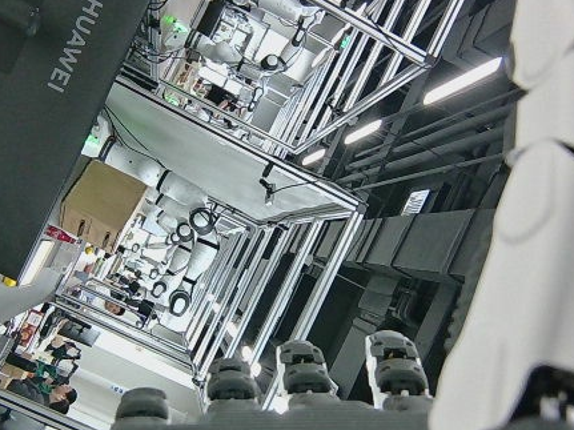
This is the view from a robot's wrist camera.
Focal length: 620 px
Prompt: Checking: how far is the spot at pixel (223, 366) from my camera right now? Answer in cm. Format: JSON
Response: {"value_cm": 19}

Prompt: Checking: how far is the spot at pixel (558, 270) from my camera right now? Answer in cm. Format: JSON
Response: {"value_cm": 8}

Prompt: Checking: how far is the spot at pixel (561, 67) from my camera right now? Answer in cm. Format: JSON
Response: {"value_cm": 9}

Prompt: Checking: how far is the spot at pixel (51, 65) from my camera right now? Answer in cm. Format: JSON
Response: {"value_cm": 66}

